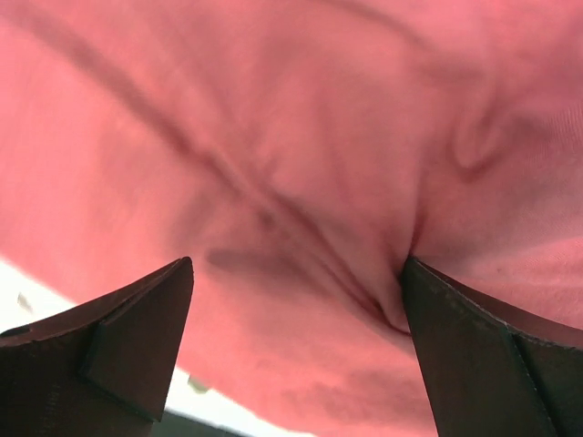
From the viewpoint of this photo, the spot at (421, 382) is 165 mm away.
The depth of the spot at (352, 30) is 112 mm.
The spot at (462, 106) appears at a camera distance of 118 mm.
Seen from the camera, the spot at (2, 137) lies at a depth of 155 mm.
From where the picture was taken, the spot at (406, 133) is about 124 mm away.
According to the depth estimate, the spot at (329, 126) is 128 mm from the camera.
